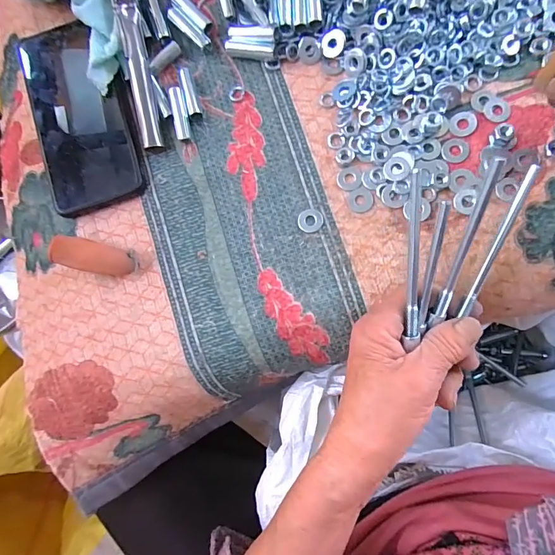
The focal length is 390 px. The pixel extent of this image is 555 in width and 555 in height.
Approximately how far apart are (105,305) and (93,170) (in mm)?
108

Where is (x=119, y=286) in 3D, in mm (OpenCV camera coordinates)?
(-126, 7, 308)

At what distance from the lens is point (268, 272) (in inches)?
11.60

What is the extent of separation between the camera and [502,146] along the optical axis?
0.28m

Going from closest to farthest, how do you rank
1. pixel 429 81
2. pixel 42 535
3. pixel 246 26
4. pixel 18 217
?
pixel 429 81 < pixel 246 26 < pixel 18 217 < pixel 42 535

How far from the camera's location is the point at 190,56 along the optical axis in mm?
328

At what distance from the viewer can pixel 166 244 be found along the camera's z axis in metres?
0.31

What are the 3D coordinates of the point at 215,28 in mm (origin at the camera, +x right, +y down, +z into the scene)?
(-52, -209, 324)

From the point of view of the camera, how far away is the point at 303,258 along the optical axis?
292 mm

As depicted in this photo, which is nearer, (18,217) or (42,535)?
(18,217)

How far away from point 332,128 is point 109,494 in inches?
14.15

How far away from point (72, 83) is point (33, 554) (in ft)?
2.05

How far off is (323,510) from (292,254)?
0.17 m

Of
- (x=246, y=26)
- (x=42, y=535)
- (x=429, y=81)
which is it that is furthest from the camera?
(x=42, y=535)

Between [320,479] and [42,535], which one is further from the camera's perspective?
[42,535]

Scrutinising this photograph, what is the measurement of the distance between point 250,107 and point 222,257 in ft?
0.41

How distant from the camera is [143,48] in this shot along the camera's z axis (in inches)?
12.15

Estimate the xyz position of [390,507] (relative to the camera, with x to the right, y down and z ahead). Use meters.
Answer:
(0.092, 0.187, 0.314)

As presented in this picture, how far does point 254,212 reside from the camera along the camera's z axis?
303 mm

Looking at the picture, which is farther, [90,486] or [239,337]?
[90,486]

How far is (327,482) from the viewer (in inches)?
8.73

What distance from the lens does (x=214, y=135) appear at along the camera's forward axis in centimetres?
31.5

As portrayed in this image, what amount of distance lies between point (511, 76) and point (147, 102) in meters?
0.28
